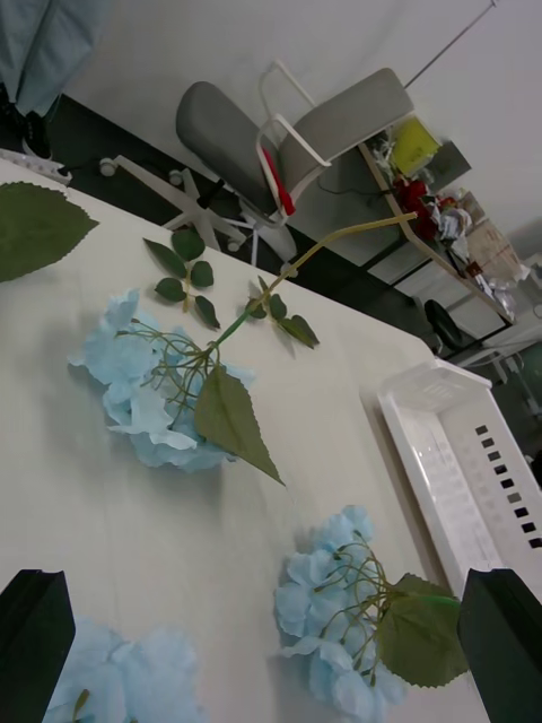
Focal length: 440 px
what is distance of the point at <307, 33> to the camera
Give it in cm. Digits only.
178.7

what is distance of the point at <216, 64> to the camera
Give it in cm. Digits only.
181.2

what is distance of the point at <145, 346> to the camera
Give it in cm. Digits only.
32.7

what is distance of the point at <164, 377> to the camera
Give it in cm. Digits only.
35.0

